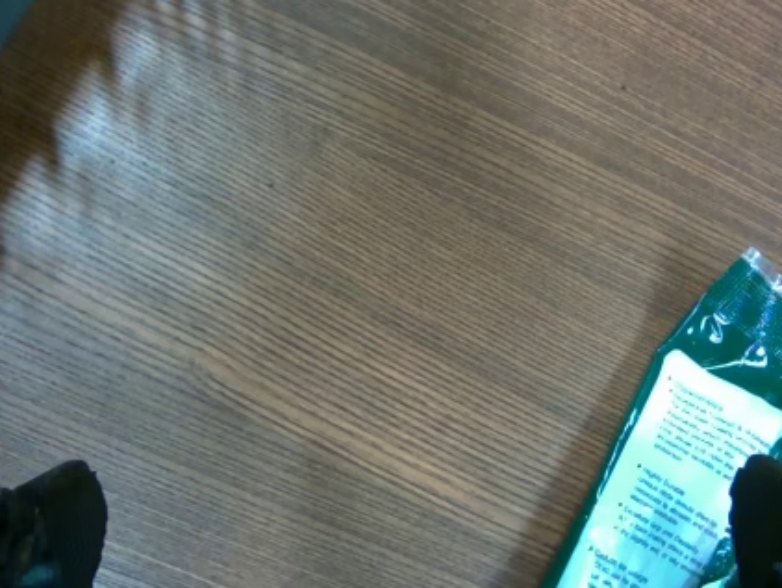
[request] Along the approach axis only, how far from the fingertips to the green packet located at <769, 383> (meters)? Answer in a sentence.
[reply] Along the gripper's pointing direction, the green packet located at <769, 383> lies ahead of the fingertips by 0.118 meters.
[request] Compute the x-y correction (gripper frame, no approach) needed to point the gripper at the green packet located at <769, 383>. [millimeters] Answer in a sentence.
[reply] The sideways and vertical offset from the gripper's axis to the green packet located at <769, 383> is 134 millimeters right and 63 millimeters down.
